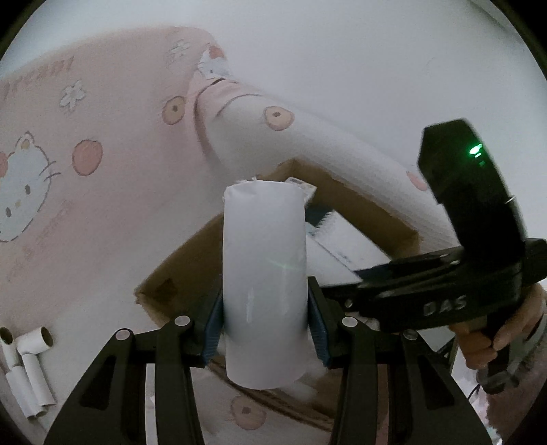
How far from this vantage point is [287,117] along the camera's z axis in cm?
33.3

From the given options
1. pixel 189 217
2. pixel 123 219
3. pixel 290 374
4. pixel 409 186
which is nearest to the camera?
pixel 290 374

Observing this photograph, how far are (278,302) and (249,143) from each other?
0.333 metres

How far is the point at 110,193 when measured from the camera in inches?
12.32

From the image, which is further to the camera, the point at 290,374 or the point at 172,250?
the point at 172,250

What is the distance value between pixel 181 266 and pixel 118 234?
264 mm

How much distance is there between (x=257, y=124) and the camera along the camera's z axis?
0.343m

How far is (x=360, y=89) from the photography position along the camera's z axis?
31.6 centimetres

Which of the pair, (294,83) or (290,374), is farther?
(294,83)

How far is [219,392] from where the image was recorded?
245mm

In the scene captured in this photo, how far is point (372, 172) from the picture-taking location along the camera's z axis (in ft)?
0.966

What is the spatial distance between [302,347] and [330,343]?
3.0 centimetres

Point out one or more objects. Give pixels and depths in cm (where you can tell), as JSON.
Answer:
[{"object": "white cardboard tube", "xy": [264, 274], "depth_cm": 9.6}, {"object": "brown cardboard box", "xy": [178, 274], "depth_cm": 18.6}, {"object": "pink cat-print sheet", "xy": [85, 192]}]

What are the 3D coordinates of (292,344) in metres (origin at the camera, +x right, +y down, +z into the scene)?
(0.010, 0.057, 0.092)

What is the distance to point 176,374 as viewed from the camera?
0.167 ft

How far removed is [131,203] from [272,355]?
0.402m

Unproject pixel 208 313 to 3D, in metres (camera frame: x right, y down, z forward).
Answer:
(-0.028, 0.038, 0.086)

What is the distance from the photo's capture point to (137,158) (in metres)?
0.343
